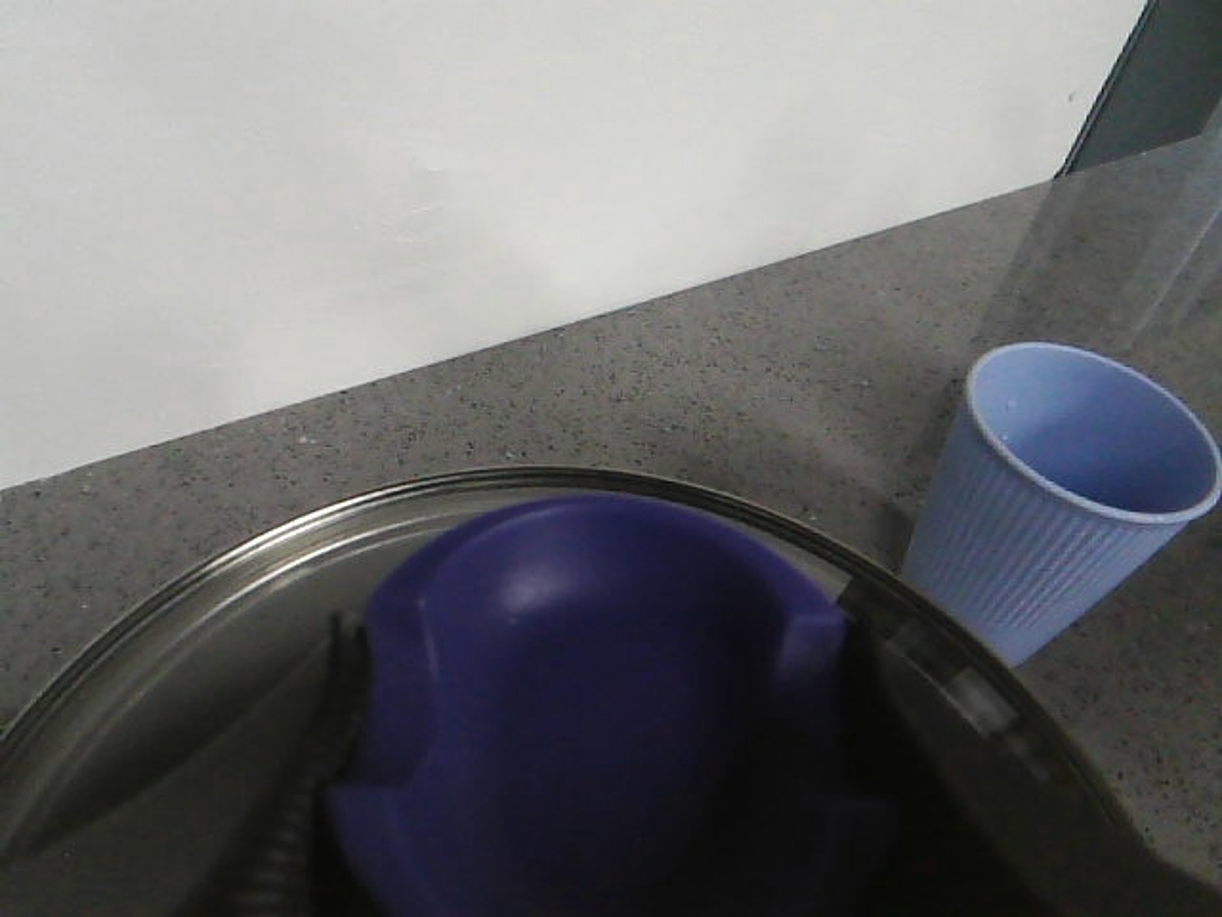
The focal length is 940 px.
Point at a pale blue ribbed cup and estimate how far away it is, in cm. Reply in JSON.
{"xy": [1075, 467], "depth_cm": 34.0}
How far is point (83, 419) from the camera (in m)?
0.348
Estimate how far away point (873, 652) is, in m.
0.108
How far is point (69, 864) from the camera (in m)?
0.065
